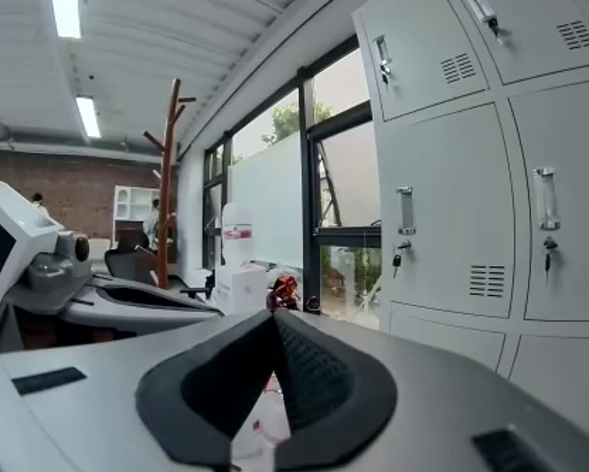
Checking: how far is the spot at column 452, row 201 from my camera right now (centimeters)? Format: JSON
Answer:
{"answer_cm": 39.2}
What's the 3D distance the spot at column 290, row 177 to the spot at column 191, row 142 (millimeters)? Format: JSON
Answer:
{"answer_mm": 2445}
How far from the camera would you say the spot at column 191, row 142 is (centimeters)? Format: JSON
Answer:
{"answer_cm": 321.8}
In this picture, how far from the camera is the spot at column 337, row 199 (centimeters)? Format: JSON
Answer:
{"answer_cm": 168.1}
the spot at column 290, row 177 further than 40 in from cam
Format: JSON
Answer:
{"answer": true}
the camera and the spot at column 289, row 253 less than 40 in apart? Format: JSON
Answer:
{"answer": false}
